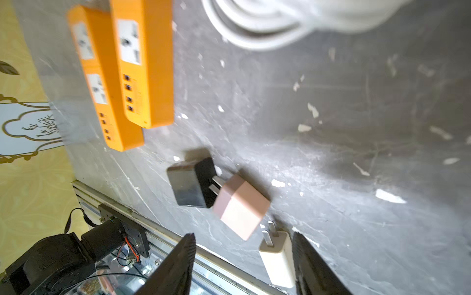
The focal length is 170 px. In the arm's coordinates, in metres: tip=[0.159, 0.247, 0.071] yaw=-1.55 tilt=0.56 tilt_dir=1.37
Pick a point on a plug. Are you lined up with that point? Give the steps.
Plug: at (241, 206)
Where the gripper would land: (280, 183)
Error right in the image ≈ -0.024 m
Error up in the image ≈ -0.014 m
Image right, in the arm's axes = (cos(yaw), sin(yaw)) = (cos(-1.55), sin(-1.55)) = (0.021, -1.000)
Image up, in the arm's axes = (-sin(yaw), cos(yaw)) = (1.000, 0.021)
Move = error right × image right + error up × image up = -0.024 × (0.021, -1.000) + (-0.014) × (1.000, 0.021) = (-0.015, 0.024) m
Goal = tip + move = (0.159, 0.247) + (-0.015, 0.024) = (0.144, 0.271) m
Length of the move = √((-0.015)² + 0.024²) = 0.028 m
Lined up (within 0.02 m)? 0.028 ≥ 0.02, so no
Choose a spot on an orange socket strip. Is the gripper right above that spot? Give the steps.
Orange socket strip: at (141, 17)
Where the gripper would land: (280, 183)
Error right in the image ≈ -0.113 m
Error up in the image ≈ 0.126 m
Image right, in the arm's axes = (cos(yaw), sin(yaw)) = (cos(-1.55), sin(-1.55)) = (0.021, -1.000)
Image up, in the arm's axes = (-sin(yaw), cos(yaw)) = (1.000, 0.021)
Move = error right × image right + error up × image up = -0.113 × (0.021, -1.000) + 0.126 × (1.000, 0.021) = (0.124, 0.116) m
Goal = tip + move = (0.159, 0.247) + (0.124, 0.116) = (0.283, 0.363) m
Length of the move = √(0.124² + 0.116²) = 0.170 m
Lined up (within 0.02 m)? 0.170 ≥ 0.02, so no
